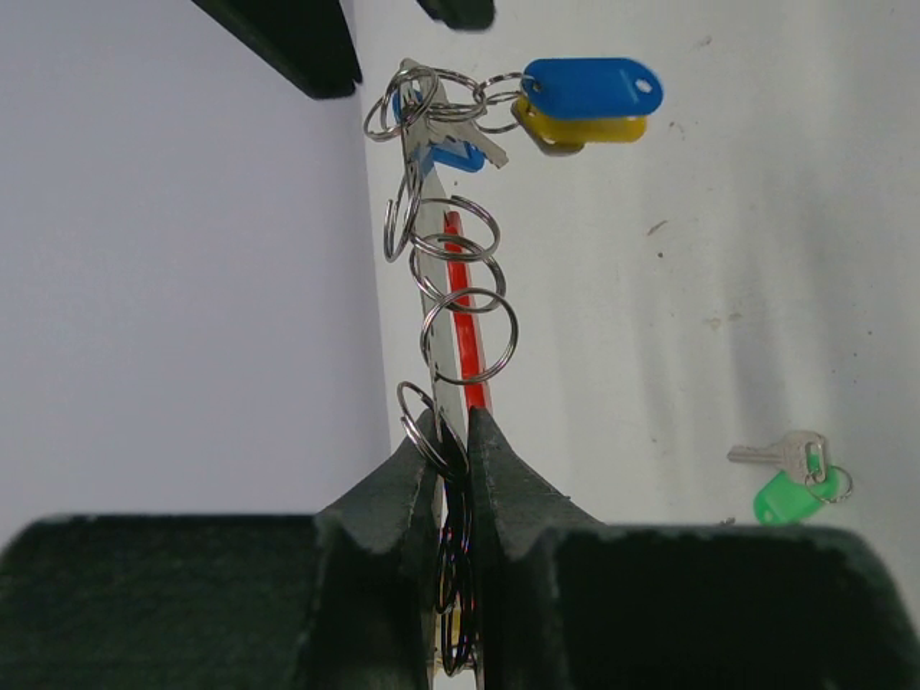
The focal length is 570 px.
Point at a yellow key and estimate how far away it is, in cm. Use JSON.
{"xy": [621, 130], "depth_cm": 17.6}
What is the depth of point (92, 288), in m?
0.61
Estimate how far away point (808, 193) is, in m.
0.25
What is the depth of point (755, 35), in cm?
26.8
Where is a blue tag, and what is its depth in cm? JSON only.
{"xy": [567, 86], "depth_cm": 16.3}
